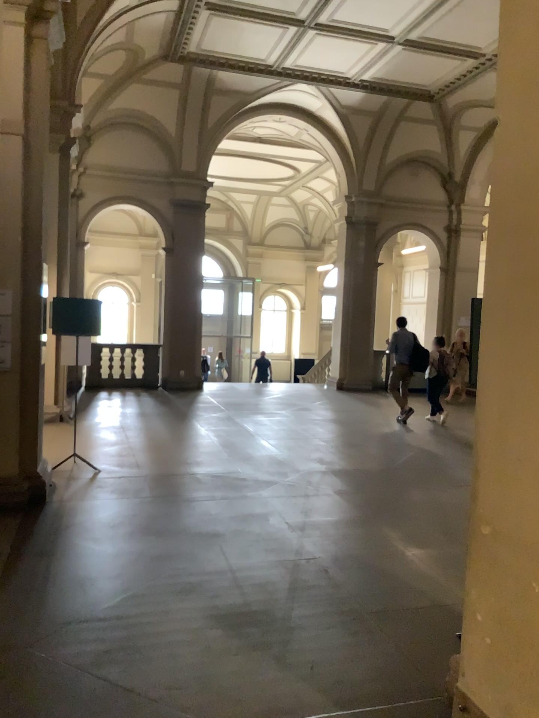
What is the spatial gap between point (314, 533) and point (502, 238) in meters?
3.05

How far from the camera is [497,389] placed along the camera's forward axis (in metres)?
2.27

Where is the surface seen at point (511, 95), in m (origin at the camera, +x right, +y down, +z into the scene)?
(0.89, -0.94, 2.21)

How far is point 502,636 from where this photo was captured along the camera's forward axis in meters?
2.16

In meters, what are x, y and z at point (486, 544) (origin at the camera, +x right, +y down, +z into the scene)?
(0.82, 0.73, 2.27)

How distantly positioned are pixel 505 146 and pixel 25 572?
3547mm

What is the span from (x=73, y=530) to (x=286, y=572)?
65.8 inches

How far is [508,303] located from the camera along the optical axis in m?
2.21

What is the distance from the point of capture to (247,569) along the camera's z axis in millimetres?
3953

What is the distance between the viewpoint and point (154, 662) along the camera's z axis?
2861mm

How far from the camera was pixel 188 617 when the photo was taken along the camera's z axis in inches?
130

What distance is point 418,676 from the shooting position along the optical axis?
9.31 ft

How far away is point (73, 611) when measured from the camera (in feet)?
10.8

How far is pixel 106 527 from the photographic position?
4.59 metres

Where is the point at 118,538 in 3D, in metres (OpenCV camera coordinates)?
(-1.10, 1.37, 4.38)

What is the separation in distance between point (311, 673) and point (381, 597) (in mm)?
930
